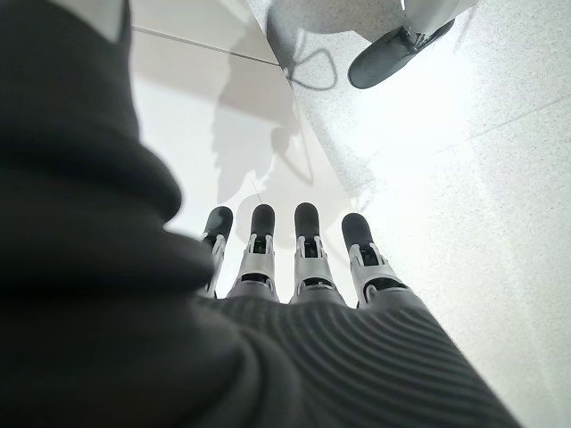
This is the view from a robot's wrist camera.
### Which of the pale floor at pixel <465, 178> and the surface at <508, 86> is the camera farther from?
The farther one is the pale floor at pixel <465, 178>.

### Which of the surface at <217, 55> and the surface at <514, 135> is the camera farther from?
The farther one is the surface at <514, 135>.

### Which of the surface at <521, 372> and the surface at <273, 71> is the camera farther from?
The farther one is the surface at <521, 372>.

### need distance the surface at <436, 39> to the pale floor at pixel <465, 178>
That's roughly 262 millimetres.

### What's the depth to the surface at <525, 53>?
Depth: 422 millimetres.

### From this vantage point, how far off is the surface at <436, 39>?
Depth: 444 millimetres.

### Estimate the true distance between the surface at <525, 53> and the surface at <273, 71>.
Looks like 416 millimetres.

